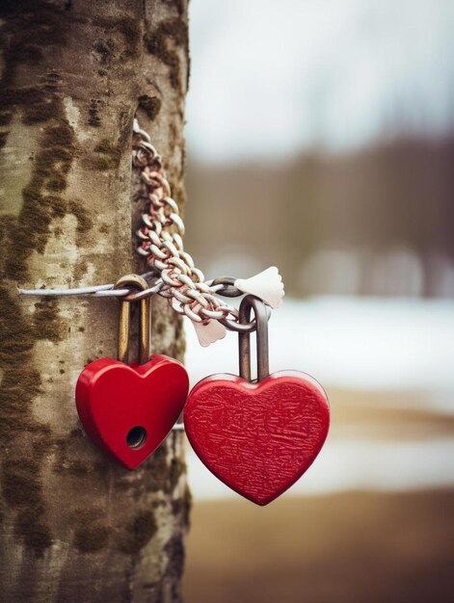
What's the distance to the brass colored shackle at (127, 320) from the camera position in cm? Leave out the unit.
32.3
Tell me the actual length of the textured red heart lock at (257, 419). In cm, please. Leave out the unit.
7.2
How long does the brass colored shackle at (127, 320) measure from end to end in cm? Leave out the unit.
3.0
